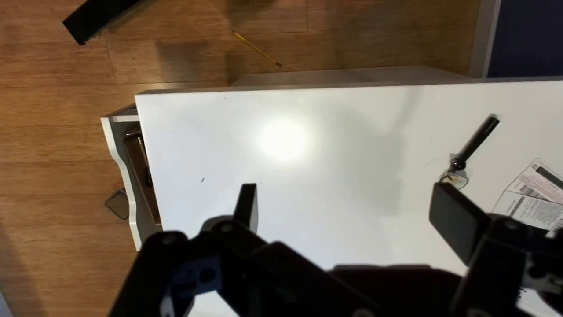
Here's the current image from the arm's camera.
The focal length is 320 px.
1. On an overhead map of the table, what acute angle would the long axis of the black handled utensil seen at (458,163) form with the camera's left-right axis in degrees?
60 degrees.
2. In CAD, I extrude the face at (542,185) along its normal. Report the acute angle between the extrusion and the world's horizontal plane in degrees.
88 degrees.
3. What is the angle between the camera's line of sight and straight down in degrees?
22 degrees.
